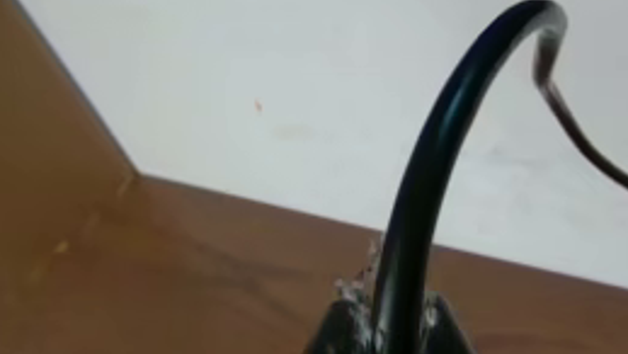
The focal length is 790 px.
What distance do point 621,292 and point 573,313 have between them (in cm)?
4.7

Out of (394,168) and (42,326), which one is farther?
(42,326)

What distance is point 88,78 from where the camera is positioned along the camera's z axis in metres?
1.040

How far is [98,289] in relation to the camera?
1.003 m

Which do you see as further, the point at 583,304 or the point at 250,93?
the point at 250,93

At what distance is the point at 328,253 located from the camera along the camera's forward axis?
880 mm

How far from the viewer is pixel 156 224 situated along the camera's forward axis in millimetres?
1054

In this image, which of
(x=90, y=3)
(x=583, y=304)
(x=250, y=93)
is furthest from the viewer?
(x=90, y=3)

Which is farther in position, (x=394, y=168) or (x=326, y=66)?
(x=394, y=168)

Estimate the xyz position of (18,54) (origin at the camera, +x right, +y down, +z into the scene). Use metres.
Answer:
(-0.369, -0.155, 1.002)

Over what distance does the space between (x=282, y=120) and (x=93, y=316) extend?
0.345 m

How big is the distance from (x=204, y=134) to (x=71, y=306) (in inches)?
10.48

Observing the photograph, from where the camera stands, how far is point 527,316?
71.5 cm

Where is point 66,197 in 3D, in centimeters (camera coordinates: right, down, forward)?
(-32.8, 2.4, 108.7)

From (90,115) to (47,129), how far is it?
64 mm

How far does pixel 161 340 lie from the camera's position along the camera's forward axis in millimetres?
892

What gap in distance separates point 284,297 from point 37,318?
0.340 m

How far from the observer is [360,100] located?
0.720m

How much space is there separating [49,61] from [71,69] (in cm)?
2.8

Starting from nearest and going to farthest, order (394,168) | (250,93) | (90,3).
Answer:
1. (394,168)
2. (250,93)
3. (90,3)

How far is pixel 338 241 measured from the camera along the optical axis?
891mm

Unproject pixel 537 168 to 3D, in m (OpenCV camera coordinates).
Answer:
(0.185, -0.007, 0.642)

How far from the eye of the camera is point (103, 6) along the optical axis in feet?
2.881
